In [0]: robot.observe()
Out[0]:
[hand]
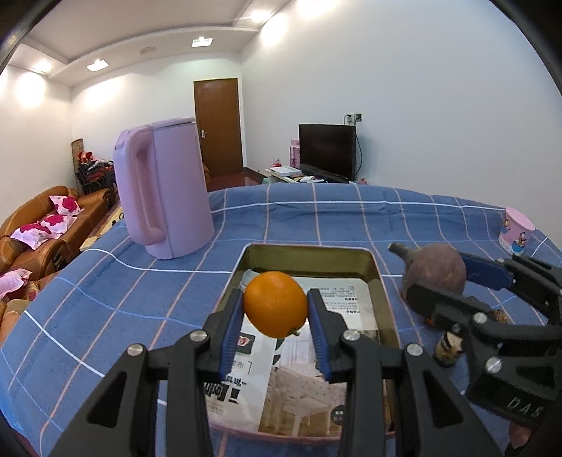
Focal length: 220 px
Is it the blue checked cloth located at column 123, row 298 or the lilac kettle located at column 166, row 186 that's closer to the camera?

The blue checked cloth is nearer.

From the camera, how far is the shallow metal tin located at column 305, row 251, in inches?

The depth is 9.8 inches.

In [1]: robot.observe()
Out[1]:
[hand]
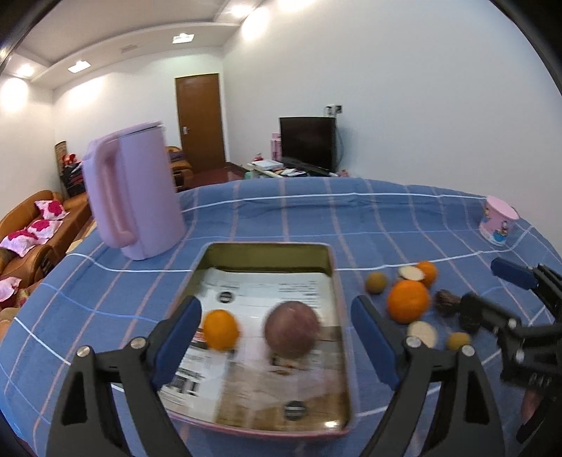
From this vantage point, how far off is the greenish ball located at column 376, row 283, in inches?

I'd say 8.9 inches.

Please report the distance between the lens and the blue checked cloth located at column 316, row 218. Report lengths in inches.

Approximately 14.9 inches.

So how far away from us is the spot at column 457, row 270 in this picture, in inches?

About 9.6 inches from the camera.

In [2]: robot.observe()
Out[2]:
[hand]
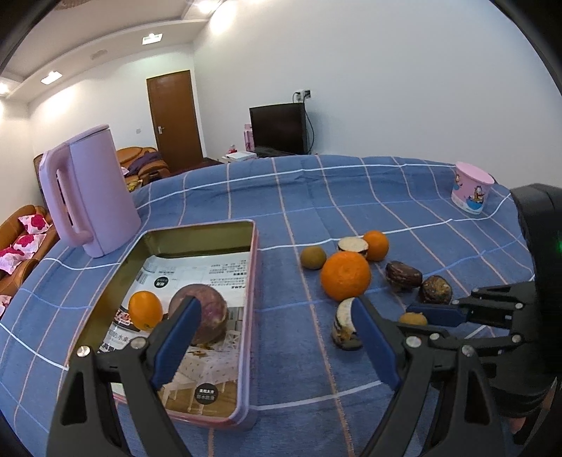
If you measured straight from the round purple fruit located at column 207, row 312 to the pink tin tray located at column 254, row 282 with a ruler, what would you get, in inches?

~1.8 inches

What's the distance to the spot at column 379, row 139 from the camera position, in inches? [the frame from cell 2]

It's 43.9 inches away.

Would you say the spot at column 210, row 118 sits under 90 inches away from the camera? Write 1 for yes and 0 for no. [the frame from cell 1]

0

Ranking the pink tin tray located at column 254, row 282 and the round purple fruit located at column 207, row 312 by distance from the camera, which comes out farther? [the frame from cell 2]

The pink tin tray is the farther one.

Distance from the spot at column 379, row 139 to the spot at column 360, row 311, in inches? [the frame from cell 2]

Around 53.5 inches, point to point.

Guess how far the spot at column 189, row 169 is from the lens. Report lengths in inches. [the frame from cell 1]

I'd say 114.0 inches.

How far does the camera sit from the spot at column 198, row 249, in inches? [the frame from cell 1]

About 13.0 inches from the camera.

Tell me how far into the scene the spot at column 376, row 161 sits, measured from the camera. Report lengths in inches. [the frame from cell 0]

56.1 inches from the camera.

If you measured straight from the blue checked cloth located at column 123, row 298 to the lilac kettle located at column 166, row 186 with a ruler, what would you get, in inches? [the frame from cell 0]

~6.6 inches

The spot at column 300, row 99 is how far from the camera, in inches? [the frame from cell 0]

80.0 inches from the camera.

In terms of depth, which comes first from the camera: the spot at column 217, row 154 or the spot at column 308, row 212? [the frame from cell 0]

Pretty sure it's the spot at column 308, row 212.

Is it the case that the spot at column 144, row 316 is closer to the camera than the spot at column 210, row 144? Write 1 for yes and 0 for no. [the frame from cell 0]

1

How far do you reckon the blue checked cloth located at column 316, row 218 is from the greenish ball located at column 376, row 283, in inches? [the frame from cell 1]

That's roughly 7.2 inches.

